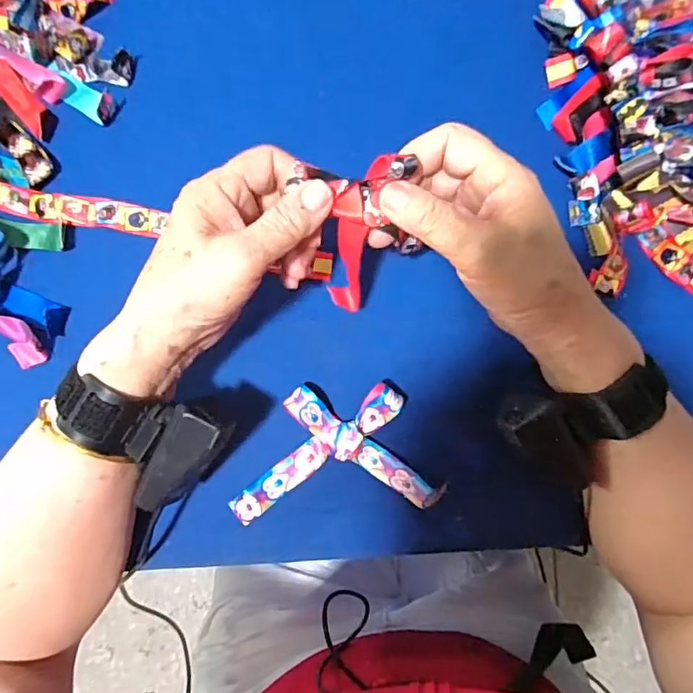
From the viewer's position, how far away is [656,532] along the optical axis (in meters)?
0.315

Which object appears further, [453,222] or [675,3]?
[675,3]

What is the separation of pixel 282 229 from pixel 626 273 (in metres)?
0.271

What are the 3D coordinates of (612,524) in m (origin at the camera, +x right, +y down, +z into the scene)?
(0.171, 0.114, 0.334)

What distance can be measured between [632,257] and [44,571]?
1.463ft

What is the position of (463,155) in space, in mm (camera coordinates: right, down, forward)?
(63, -104, 280)

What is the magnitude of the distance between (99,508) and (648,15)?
0.531 metres

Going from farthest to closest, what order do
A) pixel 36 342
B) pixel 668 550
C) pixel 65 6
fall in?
pixel 65 6, pixel 36 342, pixel 668 550

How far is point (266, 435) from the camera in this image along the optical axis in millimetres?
362

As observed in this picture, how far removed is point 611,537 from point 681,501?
5.8cm

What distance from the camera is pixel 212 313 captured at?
0.892 ft

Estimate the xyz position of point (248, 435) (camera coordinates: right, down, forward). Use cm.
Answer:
(-6.8, 6.2, 36.1)

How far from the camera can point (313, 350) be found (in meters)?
0.380

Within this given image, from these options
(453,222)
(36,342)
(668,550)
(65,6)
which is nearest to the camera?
(453,222)

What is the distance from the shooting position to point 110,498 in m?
0.296

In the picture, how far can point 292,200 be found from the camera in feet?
0.916

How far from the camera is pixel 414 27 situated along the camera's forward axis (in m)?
0.439

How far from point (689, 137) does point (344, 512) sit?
0.381 metres

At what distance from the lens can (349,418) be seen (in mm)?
368

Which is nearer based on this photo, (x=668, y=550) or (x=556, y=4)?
(x=668, y=550)

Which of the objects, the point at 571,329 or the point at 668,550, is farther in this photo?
the point at 668,550

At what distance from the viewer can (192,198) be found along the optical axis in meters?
0.271

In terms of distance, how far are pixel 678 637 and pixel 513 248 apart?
0.269 m
